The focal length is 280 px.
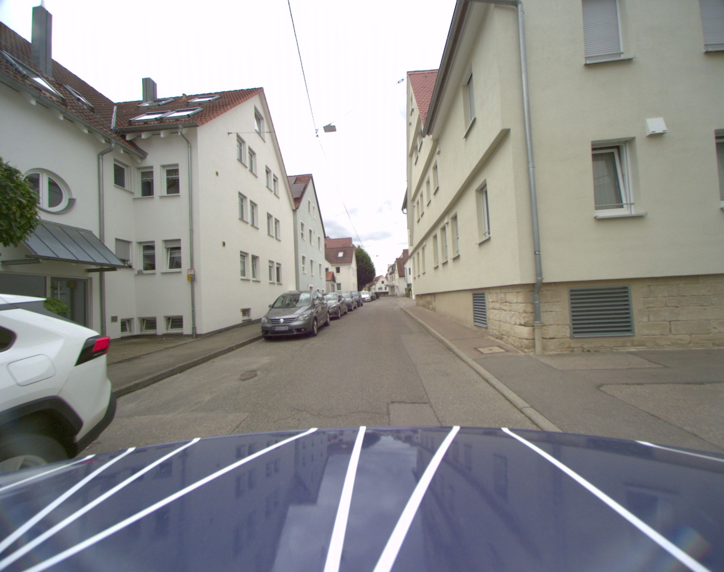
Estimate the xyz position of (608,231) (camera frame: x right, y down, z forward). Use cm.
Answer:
(446, -98, 501)

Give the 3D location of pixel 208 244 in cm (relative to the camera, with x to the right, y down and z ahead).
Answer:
(-571, -152, 1034)

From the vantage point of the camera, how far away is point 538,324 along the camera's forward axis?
5002 millimetres

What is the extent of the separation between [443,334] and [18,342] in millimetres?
8518

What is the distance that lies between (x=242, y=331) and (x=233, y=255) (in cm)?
327

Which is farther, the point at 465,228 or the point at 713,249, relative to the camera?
the point at 465,228

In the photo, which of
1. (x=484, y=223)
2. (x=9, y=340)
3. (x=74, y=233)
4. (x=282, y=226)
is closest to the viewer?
(x=9, y=340)

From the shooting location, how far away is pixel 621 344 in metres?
5.02

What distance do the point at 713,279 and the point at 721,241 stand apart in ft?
2.27

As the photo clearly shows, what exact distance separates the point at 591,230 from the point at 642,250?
3.09ft

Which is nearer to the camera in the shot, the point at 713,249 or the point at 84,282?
the point at 713,249

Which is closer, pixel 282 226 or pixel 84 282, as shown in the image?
pixel 84 282

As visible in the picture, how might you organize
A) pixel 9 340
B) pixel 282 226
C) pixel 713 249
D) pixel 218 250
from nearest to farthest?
pixel 9 340 < pixel 713 249 < pixel 218 250 < pixel 282 226

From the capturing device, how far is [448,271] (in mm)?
10590

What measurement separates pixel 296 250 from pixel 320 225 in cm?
808

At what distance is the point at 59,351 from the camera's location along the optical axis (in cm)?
221

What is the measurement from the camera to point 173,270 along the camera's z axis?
11912mm

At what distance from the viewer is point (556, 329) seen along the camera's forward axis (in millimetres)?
5158

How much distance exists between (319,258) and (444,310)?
58.2 ft

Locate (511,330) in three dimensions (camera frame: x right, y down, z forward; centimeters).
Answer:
(314, 93, 577)

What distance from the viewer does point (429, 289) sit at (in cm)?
1429

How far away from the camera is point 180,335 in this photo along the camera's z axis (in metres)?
9.86

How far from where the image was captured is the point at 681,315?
195 inches
